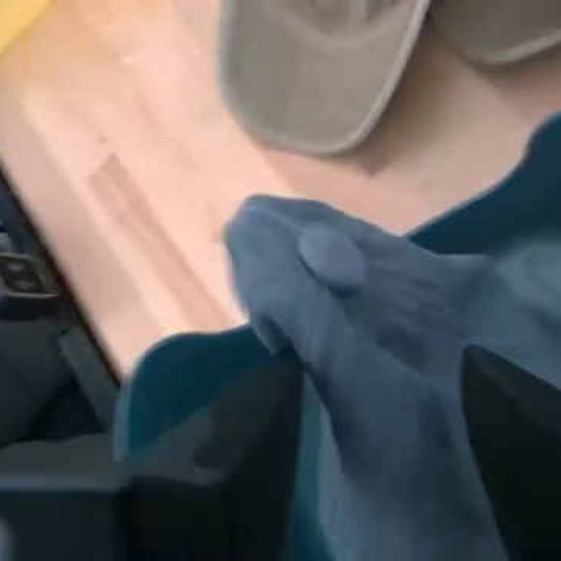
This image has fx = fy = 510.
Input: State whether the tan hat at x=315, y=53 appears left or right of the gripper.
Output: left
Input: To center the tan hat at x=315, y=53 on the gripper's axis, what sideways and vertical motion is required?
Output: 3.0 cm left, then 7.8 cm up.
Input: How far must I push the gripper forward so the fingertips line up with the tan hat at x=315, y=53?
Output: Approximately 29.4 cm.
